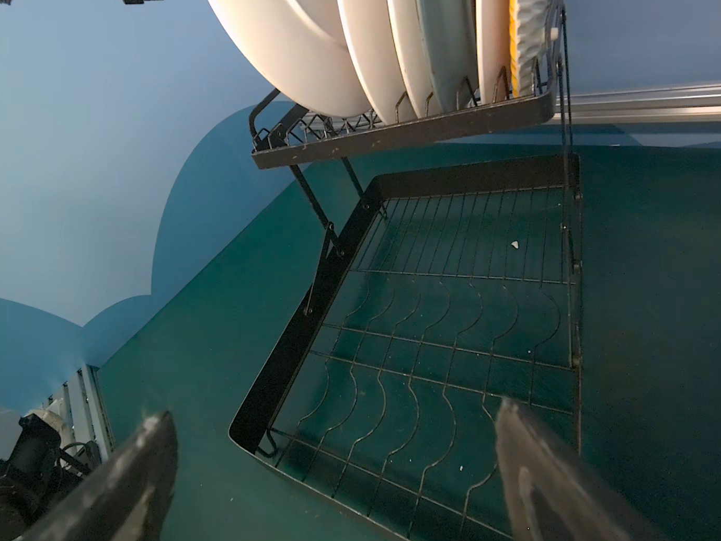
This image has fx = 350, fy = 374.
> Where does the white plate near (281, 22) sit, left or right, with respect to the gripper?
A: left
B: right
A
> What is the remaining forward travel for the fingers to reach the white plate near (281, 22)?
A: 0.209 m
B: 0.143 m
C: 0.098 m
A
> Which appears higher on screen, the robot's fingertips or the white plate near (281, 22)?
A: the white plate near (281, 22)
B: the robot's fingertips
A
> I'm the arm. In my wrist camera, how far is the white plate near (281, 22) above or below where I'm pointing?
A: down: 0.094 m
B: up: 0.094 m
B
